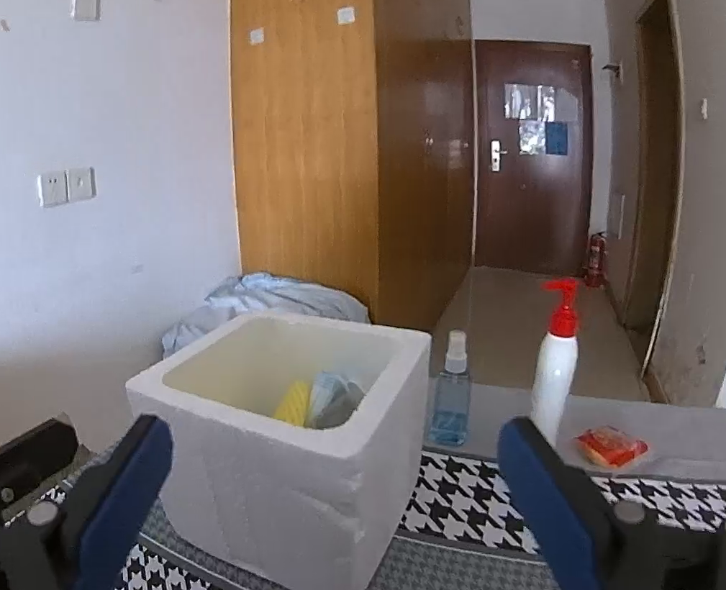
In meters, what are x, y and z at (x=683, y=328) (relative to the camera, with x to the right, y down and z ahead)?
(1.368, 0.137, 1.507)

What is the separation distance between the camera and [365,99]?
1368 millimetres

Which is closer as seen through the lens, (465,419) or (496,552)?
(496,552)

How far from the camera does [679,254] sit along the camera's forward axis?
1.638 meters

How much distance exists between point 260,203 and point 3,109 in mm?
1027

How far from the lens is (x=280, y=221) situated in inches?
64.11

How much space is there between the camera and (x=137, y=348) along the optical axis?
1.275 meters

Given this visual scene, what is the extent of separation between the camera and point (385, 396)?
274mm

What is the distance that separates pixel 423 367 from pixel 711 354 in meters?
1.483

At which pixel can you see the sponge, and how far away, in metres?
(294, 403), 0.345 metres

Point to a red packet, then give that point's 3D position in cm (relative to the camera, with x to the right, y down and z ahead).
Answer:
(611, 446), at (27.3, 16.3, 40.6)

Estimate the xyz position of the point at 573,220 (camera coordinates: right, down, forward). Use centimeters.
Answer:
(183.5, -64.2, 348.6)

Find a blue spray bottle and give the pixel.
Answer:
(450,396)

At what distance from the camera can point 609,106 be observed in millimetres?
3056

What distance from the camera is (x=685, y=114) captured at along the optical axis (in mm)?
1478

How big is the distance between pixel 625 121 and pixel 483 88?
1291mm

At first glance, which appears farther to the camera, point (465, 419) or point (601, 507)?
point (465, 419)

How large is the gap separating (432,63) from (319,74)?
91.6 cm

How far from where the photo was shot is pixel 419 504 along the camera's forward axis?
1.254ft

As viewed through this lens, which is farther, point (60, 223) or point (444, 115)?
point (444, 115)
